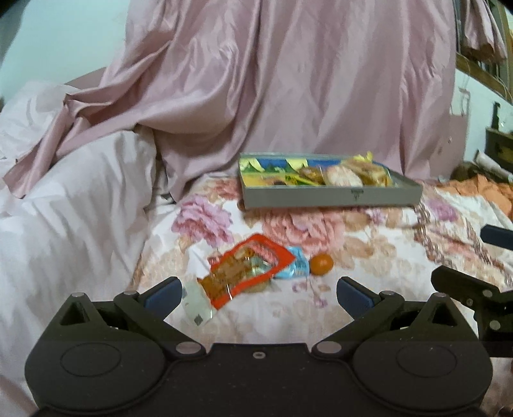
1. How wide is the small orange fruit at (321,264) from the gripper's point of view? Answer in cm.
I'd put it at 3.7 cm.
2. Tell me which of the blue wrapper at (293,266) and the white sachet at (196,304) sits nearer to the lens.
The white sachet is the nearer one.
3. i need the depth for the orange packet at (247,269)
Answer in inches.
11.9 in, roughly.
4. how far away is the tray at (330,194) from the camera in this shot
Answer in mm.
Maybe 360 mm.
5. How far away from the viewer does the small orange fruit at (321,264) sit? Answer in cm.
About 33.5 cm from the camera.
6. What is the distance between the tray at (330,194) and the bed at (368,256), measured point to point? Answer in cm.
Just about 12.6 cm.
